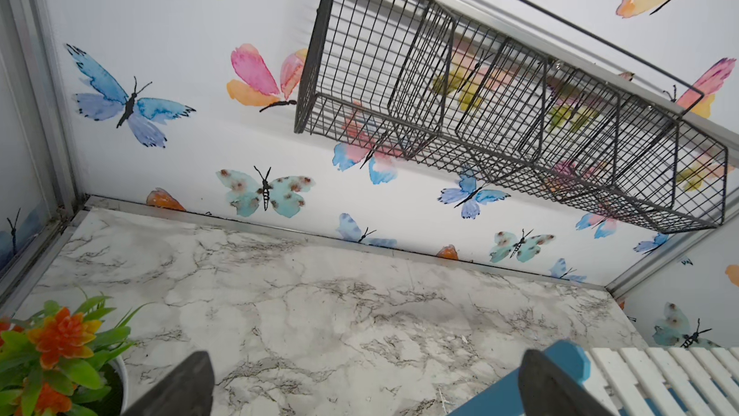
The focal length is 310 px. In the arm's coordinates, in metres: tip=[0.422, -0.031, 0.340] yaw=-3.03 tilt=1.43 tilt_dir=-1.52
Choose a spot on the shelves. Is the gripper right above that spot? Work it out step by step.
Shelves: pixel (679, 383)
Going straight down, the gripper lands: below the picture
Error right in the picture ≈ 0.261 m
Error up in the picture ≈ 0.053 m
Picture right, in the arm's axes = (cos(yaw), sin(yaw)) = (cos(-3.03), sin(-3.03)) = (-0.994, -0.111)
Picture up, in the arm's axes = (-sin(yaw), cos(yaw)) = (0.111, -0.994)
Move = error right × picture right + error up × picture up = 0.261 × (-0.994, -0.111) + 0.053 × (0.111, -0.994) = (-0.254, -0.082) m
Target = tip + move = (0.422, -0.031) + (-0.254, -0.082) = (0.168, -0.113) m
Length of the move = √((-0.254)² + (-0.082)²) = 0.267 m
Lined up (within 0.02 m)? 0.267 ≥ 0.02, so no
